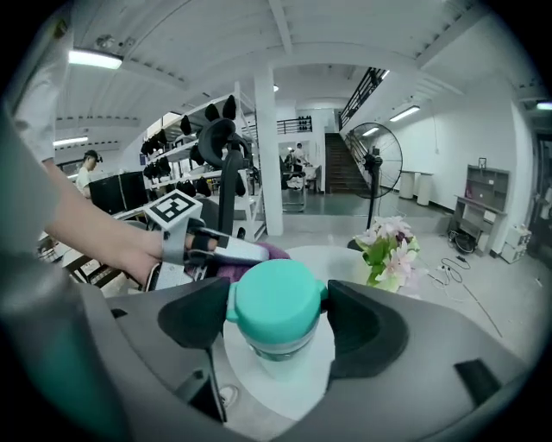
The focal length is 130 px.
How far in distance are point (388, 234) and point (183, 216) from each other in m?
0.398

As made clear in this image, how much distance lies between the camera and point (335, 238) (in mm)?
1752

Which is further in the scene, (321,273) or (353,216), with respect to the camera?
(353,216)

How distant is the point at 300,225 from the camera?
201.2 centimetres

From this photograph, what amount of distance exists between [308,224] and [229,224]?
172.6 centimetres

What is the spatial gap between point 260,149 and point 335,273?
176.4 centimetres

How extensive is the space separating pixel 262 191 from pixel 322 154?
2.341 m

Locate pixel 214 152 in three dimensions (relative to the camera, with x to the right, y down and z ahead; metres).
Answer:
(-0.189, -0.194, 0.352)

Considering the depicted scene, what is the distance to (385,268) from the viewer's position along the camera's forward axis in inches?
7.68

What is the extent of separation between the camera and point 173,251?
126 mm

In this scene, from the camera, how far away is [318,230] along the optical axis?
1953 millimetres

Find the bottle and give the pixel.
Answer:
(280, 356)

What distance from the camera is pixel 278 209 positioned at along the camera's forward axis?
193.5 centimetres

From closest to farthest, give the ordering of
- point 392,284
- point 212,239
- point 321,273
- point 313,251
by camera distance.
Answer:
point 212,239, point 392,284, point 321,273, point 313,251

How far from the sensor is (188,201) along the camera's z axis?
0.553ft

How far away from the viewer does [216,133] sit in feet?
1.172

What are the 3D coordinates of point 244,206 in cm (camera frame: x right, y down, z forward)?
(-37.0, -11.0, 147.4)

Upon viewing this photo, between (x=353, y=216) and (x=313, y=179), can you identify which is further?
(x=313, y=179)
